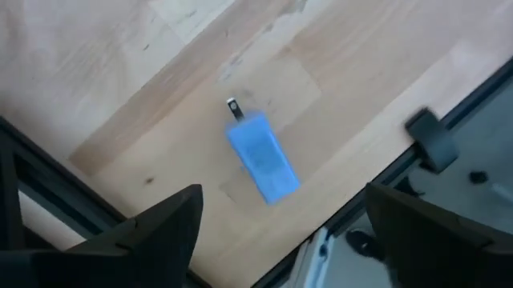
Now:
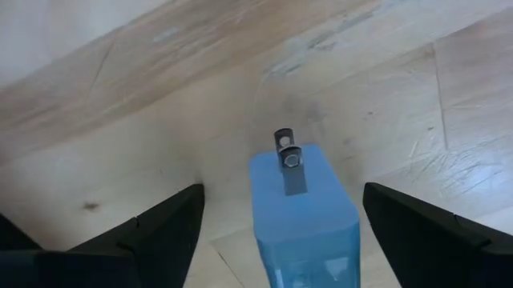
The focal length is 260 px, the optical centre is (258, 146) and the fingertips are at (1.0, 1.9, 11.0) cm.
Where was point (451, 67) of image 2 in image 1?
[302, 52]
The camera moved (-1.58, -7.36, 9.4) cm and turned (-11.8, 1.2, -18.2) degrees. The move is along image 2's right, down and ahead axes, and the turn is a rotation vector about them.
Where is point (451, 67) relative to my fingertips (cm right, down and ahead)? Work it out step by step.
Same point in image 1: (302, 52)
Lens distortion: small
With the camera's turn undone = (302, 52) rotated by (11.8, -1.2, 18.2) degrees = (339, 7)
Disparity in x = 339 - 451 = -112 px
Pixels from centre = 339 - 258 = 81 px
Depth = (focal length * move right - pixels from centre * move ahead) / disparity = (260 * (-1.58) - 81 * 9.4) / (-112) = (-410.8 - 761.4) / (-112) = -1172.2 / (-112) = 10.5 cm
Right of the camera = (x - centre x) * depth / focal length = (451 - 258) * 10.5 / 260 = 7.8 cm
Down from the camera = (y - centre y) * depth / focal length = (67 - 146) * 10.5 / 260 = -3.2 cm
From the fingertips = (right, down, depth) - fingertips = (7.8, -3.2, 10.5) - (1.0, 1.9, 11.0) = (6.8, -5.1, -0.5) cm
Would the fingertips close on that exact spot? no
